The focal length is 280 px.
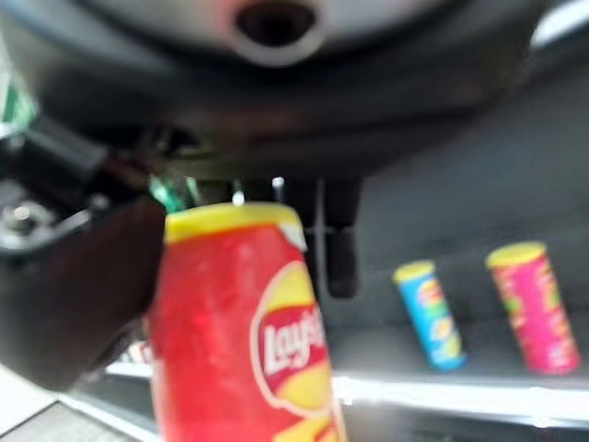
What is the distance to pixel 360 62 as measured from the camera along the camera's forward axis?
0.162 ft

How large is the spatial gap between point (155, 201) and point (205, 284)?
0.03 m

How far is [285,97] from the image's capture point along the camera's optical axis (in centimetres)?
5.3

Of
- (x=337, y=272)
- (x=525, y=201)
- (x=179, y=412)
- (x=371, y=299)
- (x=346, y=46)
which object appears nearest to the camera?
(x=346, y=46)

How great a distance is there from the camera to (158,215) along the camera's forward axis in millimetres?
80

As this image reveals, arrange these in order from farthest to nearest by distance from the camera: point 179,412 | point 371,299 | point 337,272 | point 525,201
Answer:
point 371,299 → point 525,201 → point 337,272 → point 179,412

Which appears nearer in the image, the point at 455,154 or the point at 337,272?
the point at 337,272

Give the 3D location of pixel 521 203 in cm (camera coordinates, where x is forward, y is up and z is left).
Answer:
(42.2, 4.0, -34.7)

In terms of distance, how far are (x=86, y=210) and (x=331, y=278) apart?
3.66 inches

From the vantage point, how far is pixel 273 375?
88 mm

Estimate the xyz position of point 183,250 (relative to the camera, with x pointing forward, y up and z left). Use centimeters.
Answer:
(8.4, -0.6, 3.3)

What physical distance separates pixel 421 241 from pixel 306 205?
45.8 centimetres

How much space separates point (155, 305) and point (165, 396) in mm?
29

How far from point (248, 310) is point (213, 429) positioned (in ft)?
0.12

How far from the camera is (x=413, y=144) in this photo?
6.8cm

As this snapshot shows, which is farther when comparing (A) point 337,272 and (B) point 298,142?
(A) point 337,272

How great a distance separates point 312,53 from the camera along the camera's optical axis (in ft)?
0.16

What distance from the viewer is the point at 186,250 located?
8.4cm

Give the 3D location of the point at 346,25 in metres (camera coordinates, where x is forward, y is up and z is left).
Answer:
(0.044, 0.033, -0.008)

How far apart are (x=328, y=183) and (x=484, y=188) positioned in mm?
447

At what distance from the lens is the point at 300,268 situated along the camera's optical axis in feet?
0.33

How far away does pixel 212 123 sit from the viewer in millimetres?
59
